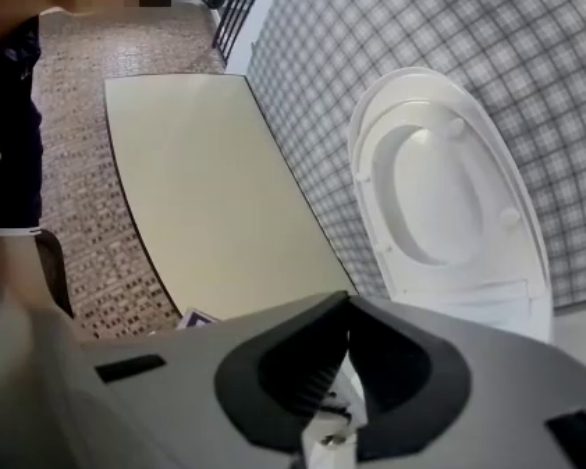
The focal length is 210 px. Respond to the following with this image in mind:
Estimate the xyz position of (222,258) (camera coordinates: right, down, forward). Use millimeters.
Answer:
(-327, 113, 997)

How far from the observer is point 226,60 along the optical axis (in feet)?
8.679

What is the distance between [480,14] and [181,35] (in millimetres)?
4167

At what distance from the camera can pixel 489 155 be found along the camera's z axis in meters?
0.234

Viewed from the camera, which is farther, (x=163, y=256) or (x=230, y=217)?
(x=230, y=217)

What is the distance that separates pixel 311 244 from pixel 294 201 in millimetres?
269

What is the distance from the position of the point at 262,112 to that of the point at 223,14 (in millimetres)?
2799

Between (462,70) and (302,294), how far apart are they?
1.173 m

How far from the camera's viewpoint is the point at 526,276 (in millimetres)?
244

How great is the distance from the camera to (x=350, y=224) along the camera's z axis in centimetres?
102.2

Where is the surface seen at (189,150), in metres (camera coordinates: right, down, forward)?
(-0.525, -0.389, 0.979)

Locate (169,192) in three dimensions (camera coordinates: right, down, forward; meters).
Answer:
(-0.566, -0.167, 0.917)

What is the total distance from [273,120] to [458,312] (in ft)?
4.118

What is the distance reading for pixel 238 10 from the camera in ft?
6.303

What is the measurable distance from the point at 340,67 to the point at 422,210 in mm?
597

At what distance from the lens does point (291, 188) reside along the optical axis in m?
1.233

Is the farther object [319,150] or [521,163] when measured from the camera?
[319,150]

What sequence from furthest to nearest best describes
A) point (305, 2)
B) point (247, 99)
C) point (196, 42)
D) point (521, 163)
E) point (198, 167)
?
point (196, 42)
point (247, 99)
point (198, 167)
point (305, 2)
point (521, 163)

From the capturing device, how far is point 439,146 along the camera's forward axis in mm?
341

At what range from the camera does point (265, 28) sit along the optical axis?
31.91 inches

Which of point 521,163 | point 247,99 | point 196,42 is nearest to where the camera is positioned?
point 521,163

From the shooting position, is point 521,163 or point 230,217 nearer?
point 521,163

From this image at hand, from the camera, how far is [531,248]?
221 mm
